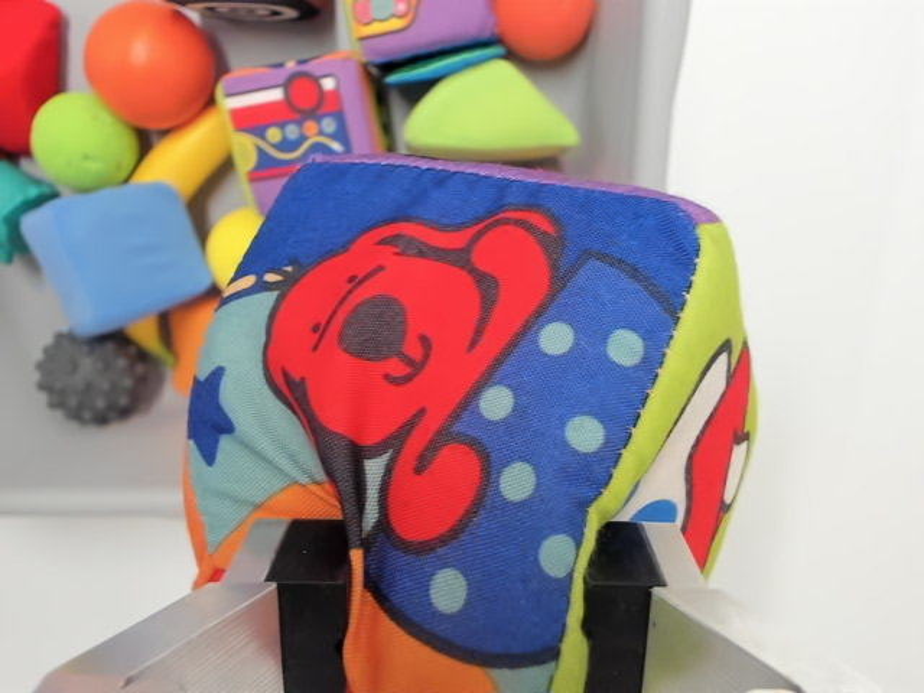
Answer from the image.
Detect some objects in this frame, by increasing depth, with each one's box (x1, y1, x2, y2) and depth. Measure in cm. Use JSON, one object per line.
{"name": "teal toy", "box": [384, 43, 507, 87], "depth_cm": 40.4}
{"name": "gray plastic bin", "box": [0, 0, 690, 513], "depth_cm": 40.8}
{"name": "orange ball", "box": [84, 0, 215, 130], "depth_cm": 41.4}
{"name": "blue block", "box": [22, 183, 212, 336], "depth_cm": 43.1}
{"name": "red toy block", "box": [0, 0, 61, 154], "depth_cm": 43.7}
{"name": "green ball", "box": [30, 92, 139, 192], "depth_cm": 43.7}
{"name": "teal toy", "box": [0, 160, 58, 264], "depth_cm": 45.2}
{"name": "yellow ball", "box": [205, 206, 263, 290], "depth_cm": 45.7}
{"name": "yellow banana toy", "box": [124, 107, 230, 365], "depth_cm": 46.5}
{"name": "gray spiky ball", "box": [36, 332, 156, 424], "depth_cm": 47.6}

